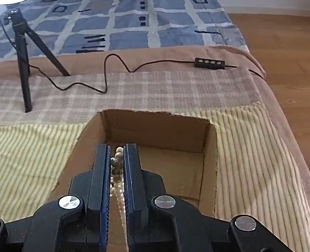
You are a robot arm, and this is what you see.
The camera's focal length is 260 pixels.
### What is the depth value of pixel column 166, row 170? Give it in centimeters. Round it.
about 36 cm

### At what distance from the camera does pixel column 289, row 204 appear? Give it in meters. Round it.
about 0.31 m

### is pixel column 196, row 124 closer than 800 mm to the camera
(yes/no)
yes

